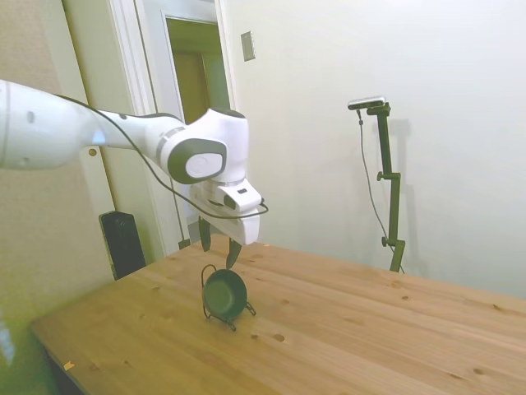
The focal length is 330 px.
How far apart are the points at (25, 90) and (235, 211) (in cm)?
37.3
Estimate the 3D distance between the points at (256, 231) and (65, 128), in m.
0.379
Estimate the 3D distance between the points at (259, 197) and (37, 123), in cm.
38.3
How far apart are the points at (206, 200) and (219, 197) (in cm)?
8.2
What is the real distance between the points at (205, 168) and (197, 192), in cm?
17.2
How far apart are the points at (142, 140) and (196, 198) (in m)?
0.185
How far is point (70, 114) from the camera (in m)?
0.430
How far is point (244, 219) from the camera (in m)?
0.634
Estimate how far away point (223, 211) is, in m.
0.685
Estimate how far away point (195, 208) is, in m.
0.754
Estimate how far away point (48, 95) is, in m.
0.424
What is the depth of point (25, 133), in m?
0.387
